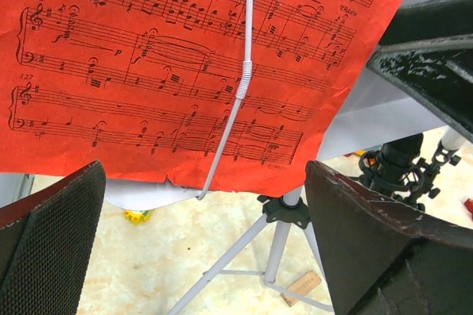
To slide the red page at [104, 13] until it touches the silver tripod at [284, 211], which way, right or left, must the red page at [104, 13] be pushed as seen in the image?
Right.
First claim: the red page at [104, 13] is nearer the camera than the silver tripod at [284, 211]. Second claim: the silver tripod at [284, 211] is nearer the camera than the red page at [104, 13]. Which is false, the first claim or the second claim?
The second claim.
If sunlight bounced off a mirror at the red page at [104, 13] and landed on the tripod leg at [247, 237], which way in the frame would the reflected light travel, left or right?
Right.
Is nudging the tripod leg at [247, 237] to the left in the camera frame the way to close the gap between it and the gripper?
Yes.
